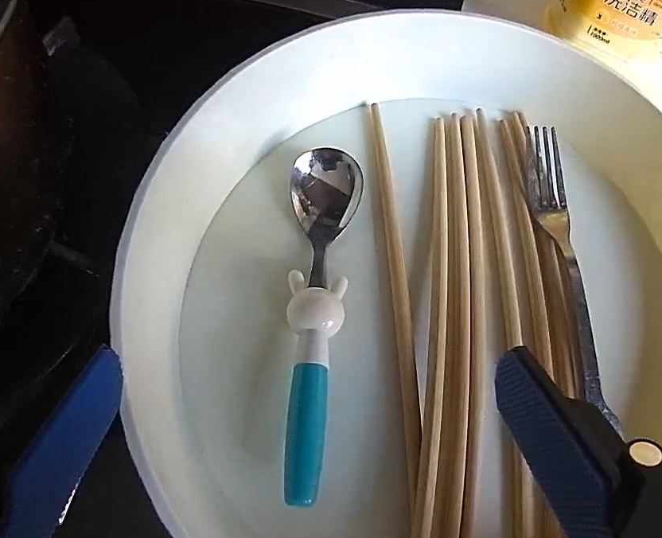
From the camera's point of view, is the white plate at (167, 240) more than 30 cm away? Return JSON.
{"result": false}
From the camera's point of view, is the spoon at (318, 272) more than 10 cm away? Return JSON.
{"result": true}
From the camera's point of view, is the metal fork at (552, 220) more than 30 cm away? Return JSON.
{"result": false}
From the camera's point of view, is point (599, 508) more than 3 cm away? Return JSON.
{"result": true}
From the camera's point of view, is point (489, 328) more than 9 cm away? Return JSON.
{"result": true}
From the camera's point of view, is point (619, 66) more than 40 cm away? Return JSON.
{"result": false}
